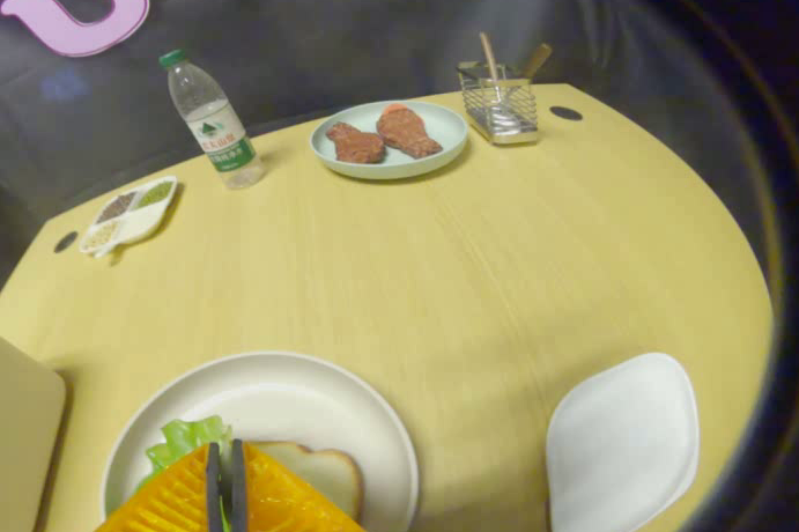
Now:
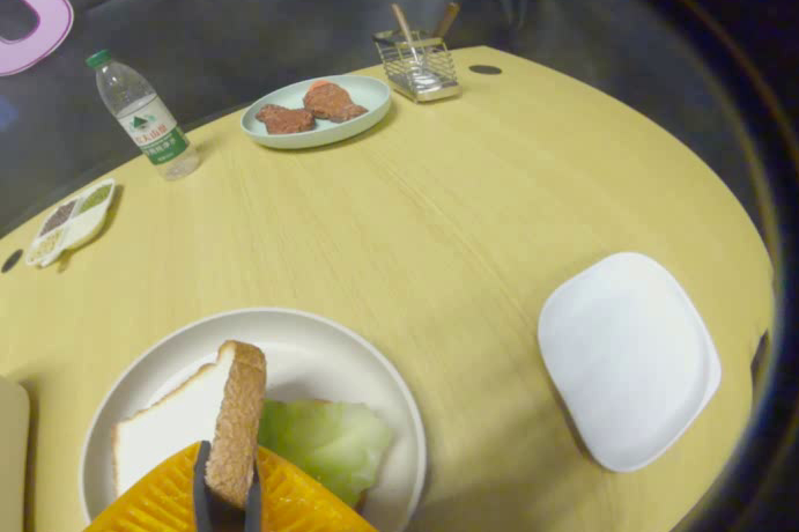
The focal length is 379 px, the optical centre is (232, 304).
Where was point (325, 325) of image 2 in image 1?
[355, 380]
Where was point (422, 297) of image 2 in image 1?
[453, 363]
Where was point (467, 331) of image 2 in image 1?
[485, 405]
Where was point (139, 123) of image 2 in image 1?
[207, 129]
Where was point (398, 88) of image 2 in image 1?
[475, 125]
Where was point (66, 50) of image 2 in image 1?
[140, 38]
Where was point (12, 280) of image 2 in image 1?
[63, 263]
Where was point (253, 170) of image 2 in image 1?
[316, 193]
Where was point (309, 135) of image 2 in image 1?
[377, 168]
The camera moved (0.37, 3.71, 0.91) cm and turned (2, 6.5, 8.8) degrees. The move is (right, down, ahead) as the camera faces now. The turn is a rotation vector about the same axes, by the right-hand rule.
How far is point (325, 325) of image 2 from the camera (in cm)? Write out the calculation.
Match in image 1: (355, 380)
Lens distortion: too large to triangulate
Depth by eye ≈ 21.9 cm
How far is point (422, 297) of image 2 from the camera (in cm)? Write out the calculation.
Match in image 1: (453, 363)
Lens distortion: too large to triangulate
Depth by eye ≈ 22.8 cm
